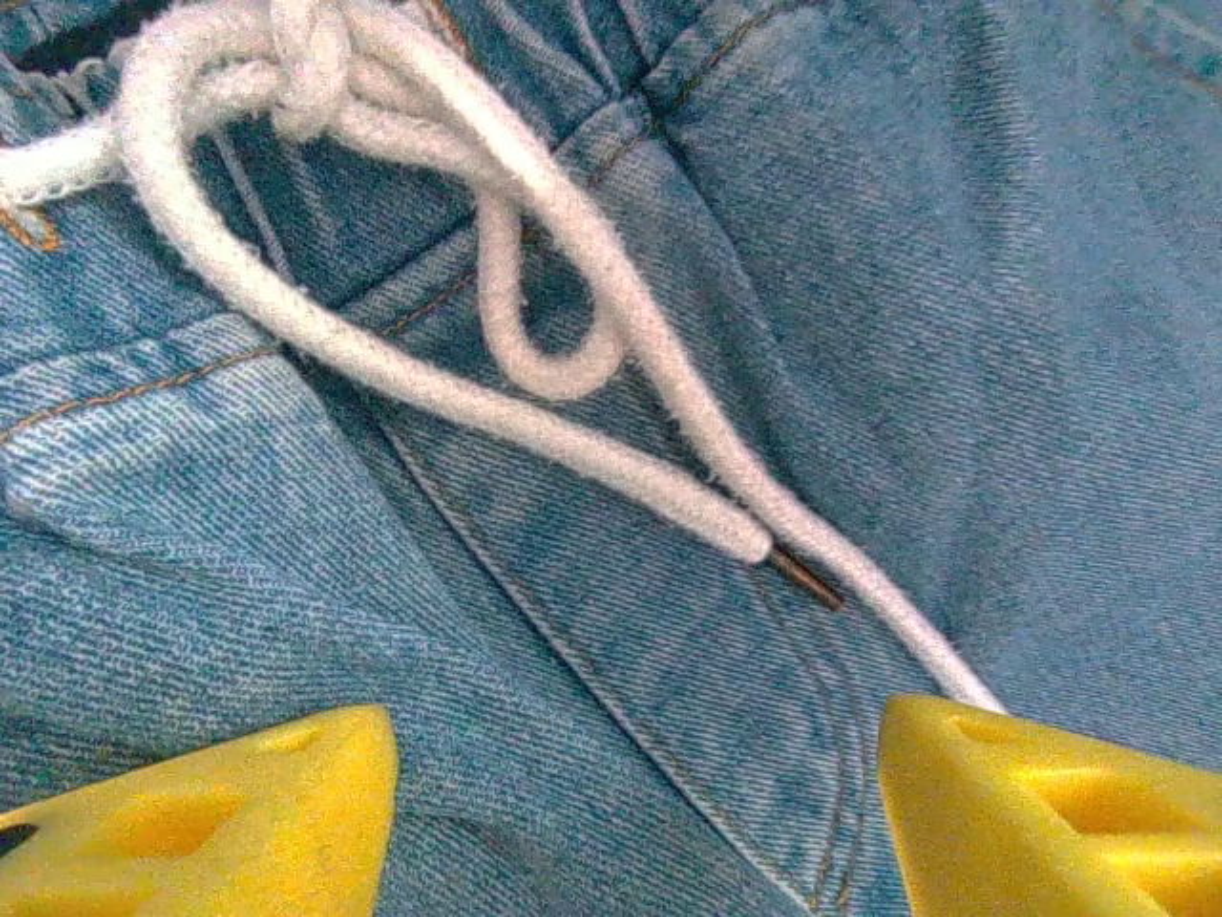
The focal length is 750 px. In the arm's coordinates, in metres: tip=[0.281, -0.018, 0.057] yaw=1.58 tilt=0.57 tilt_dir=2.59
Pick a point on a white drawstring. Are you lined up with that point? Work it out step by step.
White drawstring: at (409, 104)
Spot straight below the gripper: (570, 678)
Error right in the image ≈ -0.026 m
Error up in the image ≈ 0.081 m
Image right, in the arm's axes = (cos(yaw), sin(yaw)) = (cos(1.58), sin(1.58)) = (-0.009, 1.000)
Image up, in the arm's axes = (-sin(yaw), cos(yaw)) = (-1.000, -0.009)
Move = error right · image right + error up · image up = -0.026 · (-0.009, 1.000) + 0.081 · (-1.000, -0.009) = (-0.081, -0.027) m
Goal = tip + move = (0.281, -0.018) + (-0.081, -0.027) = (0.200, -0.045) m
Distance to move = √((-0.081)² + (-0.027)²) = 0.085 m
Lined up (within 0.02 m)? 0.085 ≥ 0.02, so no
